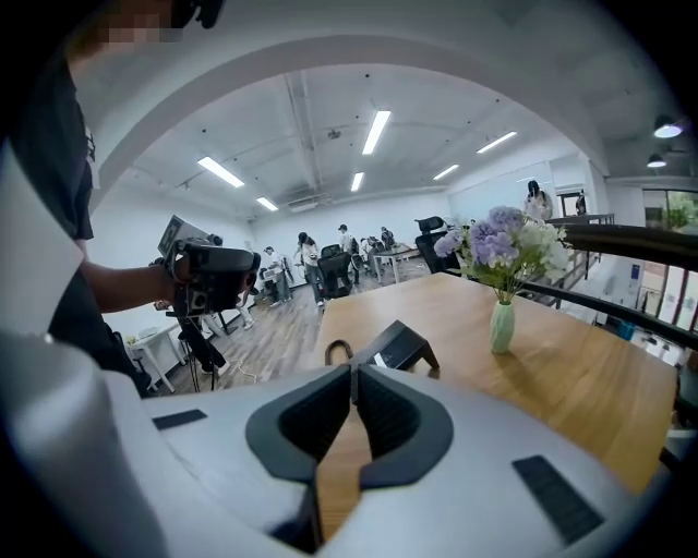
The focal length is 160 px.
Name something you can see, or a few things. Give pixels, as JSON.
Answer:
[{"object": "black railing", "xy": [633, 245]}]

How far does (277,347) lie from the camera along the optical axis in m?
2.123

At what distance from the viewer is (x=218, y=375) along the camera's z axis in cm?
162.2

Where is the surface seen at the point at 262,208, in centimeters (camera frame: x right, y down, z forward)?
(-308.0, -257.6, 498.1)

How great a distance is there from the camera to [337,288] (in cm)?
254.2

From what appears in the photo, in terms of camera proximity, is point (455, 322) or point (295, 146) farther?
point (295, 146)

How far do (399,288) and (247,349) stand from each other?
250.3cm

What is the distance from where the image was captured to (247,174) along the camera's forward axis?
10.006 ft

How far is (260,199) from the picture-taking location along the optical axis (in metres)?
3.593

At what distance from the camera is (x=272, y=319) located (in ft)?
10.943

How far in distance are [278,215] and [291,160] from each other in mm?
2343

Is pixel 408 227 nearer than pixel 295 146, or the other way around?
pixel 295 146

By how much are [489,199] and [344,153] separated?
435.7 cm

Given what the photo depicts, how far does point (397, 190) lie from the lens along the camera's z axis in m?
5.206

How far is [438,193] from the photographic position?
5281mm

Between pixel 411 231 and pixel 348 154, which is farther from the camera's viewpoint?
pixel 411 231

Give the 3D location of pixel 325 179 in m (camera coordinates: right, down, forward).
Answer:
(-0.802, -3.179, 4.501)

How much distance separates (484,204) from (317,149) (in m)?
4.929
